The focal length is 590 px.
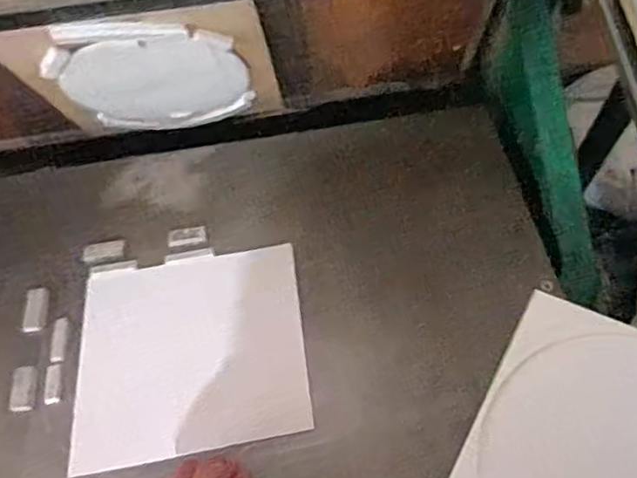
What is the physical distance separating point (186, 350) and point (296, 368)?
0.14m

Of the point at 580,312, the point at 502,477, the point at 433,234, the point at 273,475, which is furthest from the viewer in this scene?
the point at 433,234

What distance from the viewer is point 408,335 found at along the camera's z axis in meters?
0.69

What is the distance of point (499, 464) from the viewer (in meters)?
0.49

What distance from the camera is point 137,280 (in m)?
0.78

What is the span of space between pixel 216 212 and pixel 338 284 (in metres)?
0.21

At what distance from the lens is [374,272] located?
74.3cm

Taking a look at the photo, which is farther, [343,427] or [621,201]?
[621,201]

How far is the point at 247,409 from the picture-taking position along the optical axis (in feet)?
2.15

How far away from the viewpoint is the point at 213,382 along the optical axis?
68.6cm

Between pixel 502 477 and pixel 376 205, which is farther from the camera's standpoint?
pixel 376 205

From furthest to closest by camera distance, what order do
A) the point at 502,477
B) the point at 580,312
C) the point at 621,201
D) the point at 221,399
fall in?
the point at 621,201, the point at 221,399, the point at 580,312, the point at 502,477

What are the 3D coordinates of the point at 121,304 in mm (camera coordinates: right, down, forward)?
(-238, 85, 764)

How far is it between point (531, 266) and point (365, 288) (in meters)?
0.21

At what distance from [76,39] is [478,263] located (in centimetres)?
55.0

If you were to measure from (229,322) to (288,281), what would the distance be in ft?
0.28

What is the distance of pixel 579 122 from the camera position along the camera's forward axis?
1577mm

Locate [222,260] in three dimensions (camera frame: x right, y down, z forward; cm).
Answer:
(-11.9, 3.1, 78.7)

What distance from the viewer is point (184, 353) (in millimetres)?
715

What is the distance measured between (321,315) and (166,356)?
18.6cm

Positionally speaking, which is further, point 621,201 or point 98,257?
point 621,201

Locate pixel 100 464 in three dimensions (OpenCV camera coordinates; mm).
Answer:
(-225, 238, 635)

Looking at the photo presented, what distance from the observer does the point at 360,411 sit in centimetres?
64.3
